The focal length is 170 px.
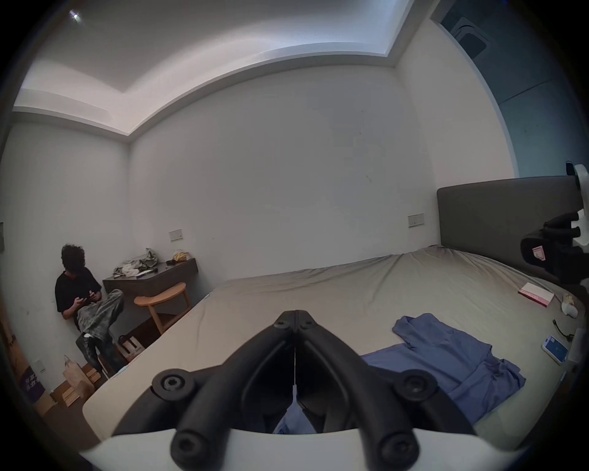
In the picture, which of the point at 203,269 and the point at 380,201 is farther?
the point at 203,269

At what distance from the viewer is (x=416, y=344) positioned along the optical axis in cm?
39.9

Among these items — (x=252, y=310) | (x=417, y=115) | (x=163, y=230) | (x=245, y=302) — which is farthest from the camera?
(x=163, y=230)

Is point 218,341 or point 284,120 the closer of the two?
point 218,341

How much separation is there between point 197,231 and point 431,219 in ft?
6.90

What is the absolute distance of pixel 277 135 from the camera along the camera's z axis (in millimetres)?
1261

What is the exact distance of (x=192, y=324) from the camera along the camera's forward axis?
0.75m

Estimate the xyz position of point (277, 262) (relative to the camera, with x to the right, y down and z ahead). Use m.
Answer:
(-0.141, 0.212, 1.404)

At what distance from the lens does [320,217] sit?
132.5 centimetres

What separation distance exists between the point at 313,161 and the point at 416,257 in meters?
1.09

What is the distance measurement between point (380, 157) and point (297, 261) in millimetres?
1094

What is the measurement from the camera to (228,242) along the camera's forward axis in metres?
1.42

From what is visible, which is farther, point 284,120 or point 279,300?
point 284,120

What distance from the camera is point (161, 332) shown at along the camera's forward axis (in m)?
0.83

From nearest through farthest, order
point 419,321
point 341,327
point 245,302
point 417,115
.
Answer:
point 419,321, point 341,327, point 245,302, point 417,115

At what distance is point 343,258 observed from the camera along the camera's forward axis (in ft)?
4.44

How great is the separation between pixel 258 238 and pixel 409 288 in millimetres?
1122

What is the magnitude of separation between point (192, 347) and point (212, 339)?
0.10m

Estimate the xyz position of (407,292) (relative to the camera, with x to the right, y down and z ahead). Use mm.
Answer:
(565, 282, 729)

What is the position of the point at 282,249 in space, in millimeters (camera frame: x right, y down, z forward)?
(-94, 105, 1384)

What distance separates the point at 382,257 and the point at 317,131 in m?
1.15

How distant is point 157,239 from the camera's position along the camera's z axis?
4.892 ft

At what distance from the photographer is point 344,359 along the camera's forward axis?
6.0 centimetres
